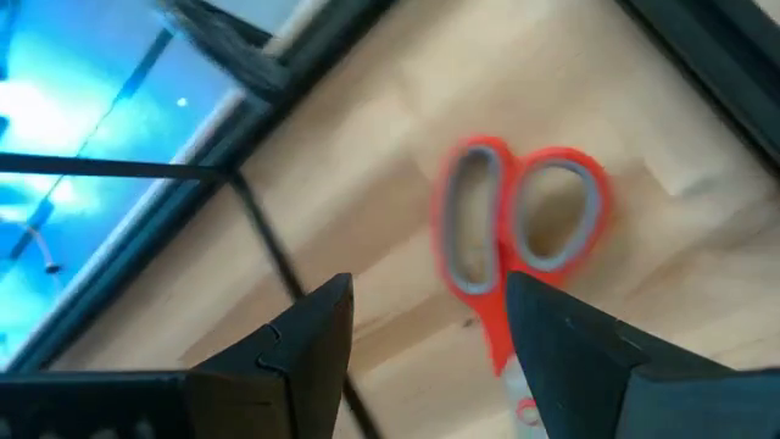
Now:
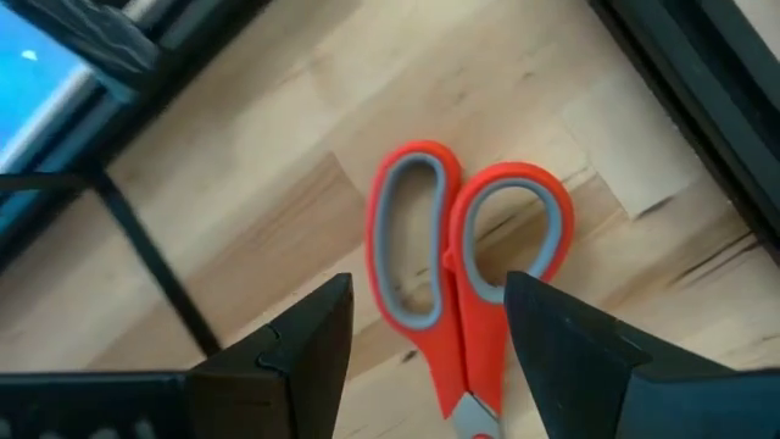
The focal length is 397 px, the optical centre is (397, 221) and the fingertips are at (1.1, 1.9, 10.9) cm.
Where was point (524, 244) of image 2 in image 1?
[571, 222]
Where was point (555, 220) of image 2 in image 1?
[593, 197]
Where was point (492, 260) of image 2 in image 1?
[543, 237]
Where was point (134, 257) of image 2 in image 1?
[257, 235]
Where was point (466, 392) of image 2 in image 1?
[513, 355]
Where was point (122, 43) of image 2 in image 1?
[261, 70]
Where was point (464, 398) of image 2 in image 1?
[509, 362]
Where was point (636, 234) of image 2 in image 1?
[676, 213]
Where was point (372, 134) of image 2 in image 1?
[441, 133]
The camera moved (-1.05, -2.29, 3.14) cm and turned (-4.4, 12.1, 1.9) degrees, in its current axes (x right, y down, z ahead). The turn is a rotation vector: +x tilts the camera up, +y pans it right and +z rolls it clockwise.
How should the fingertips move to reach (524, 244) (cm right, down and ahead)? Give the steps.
In image 1: (571, 222)
Lens distortion: small
Without the rotation = (571, 222) rotated by (4.4, -12.1, -1.9) degrees = (478, 188)
Parallax in y = 188 − 244 = -56 px
Pixels from centre = 188 − 221 = -33 px
Depth = (focal length × move down − pixels from centre × move ahead) ÷ parallax = (397 × (-2.29) − (-33) × 3.14) ÷ (-56) = (-909.13 − (-103.62)) ÷ (-56) = -805.51 ÷ (-56) = 14.4 cm
Right of the camera = (x − centre x) × depth ÷ focal length = (524 − 397) × 14.4 ÷ 397 = 4.6 cm
Down from the camera = (y − centre y) × depth ÷ focal length = (244 − 221) × 14.4 ÷ 397 = 0.8 cm
From the fingertips = (right, down, depth) − fingertips = (4.6, 0.8, 14.4) − (1.1, 1.9, 10.9) = (3.5, -1.1, 3.5) cm
Between the fingers? no
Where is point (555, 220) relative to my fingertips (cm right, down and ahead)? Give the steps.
In image 1: (593, 197)
Lens distortion: small
Without the rotation = (593, 197) rotated by (4.4, -12.1, -1.9) degrees = (497, 164)
Parallax in x = 497 − 555 = -58 px
Pixels from centre = 497 − 397 = 100 px
Depth = (focal length × move right − pixels from centre × move ahead) ÷ parallax = (397 × (-1.05) − 100 × 3.14) ÷ (-58) = (-416.85 − 314) ÷ (-58) = -730.85 ÷ (-58) = 12.6 cm
Right of the camera = (x − centre x) × depth ÷ focal length = (555 − 397) × 12.6 ÷ 397 = 5.0 cm
Down from the camera = (y − centre y) × depth ÷ focal length = (220 − 221) × 12.6 ÷ 397 = 0.0 cm
From the fingertips = (right, down, depth) − fingertips = (5.0, 0.0, 12.6) − (1.1, 1.9, 10.9) = (3.9, -1.9, 1.7) cm
Between the fingers? no
